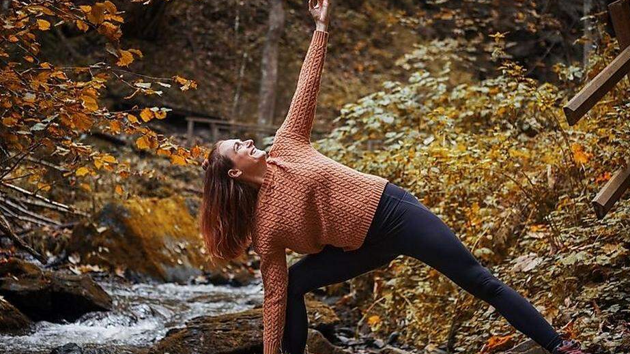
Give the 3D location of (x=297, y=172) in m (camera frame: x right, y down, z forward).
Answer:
(-0.09, -0.02, 3.71)

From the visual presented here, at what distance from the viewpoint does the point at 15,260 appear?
737 cm

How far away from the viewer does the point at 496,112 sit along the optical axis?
7.46m

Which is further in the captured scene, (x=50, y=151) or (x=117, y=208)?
(x=117, y=208)

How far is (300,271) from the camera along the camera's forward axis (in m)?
3.86

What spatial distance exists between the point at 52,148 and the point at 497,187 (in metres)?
3.93

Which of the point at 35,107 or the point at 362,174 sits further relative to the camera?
the point at 35,107

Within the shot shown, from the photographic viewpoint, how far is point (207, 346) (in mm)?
5682

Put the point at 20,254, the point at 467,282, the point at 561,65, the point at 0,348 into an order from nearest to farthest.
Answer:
the point at 467,282
the point at 0,348
the point at 561,65
the point at 20,254

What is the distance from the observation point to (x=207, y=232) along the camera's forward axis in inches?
150

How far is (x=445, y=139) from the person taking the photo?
7.74 m

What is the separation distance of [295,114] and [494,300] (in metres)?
1.45

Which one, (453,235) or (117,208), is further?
(117,208)

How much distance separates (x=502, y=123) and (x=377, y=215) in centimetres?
509

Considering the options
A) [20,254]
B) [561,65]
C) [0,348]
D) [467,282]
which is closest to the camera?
[467,282]

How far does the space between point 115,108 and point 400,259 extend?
13405 mm

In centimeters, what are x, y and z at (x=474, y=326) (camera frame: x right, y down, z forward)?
(124, 116, 552)

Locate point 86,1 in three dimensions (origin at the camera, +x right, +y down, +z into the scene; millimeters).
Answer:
(-3948, -3040, 12118)

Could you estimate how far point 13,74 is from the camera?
4396 mm

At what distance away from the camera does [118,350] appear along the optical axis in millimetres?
5829

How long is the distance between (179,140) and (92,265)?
8848 mm

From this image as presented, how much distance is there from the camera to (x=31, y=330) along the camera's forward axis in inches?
256

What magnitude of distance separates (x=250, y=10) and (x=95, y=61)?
7.47 m
